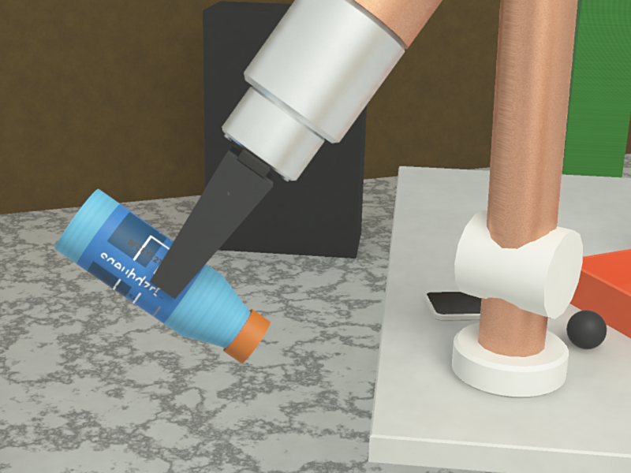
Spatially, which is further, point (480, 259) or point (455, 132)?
point (455, 132)

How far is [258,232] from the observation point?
3.713 meters

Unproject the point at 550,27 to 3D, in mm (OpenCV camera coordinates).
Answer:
(205, -183, 861)

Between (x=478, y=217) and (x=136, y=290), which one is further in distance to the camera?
(x=478, y=217)

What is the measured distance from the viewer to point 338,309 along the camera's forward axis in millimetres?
3259

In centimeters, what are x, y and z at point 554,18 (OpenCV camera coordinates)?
(20.9, -19.1, 85.9)

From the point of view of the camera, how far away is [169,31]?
412.9 centimetres

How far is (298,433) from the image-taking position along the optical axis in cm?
251.5

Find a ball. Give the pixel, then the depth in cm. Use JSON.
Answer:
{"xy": [586, 329], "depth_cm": 105.7}

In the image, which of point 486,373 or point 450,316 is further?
point 450,316

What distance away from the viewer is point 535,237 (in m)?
0.936

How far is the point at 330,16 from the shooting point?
525 mm

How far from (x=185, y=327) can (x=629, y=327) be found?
0.698m

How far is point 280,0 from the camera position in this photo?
14.022 ft

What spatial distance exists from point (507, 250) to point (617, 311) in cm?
25.0

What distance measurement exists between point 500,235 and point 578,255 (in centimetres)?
9.0

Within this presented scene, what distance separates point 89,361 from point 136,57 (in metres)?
1.674

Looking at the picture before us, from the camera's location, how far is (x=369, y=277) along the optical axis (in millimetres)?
3537
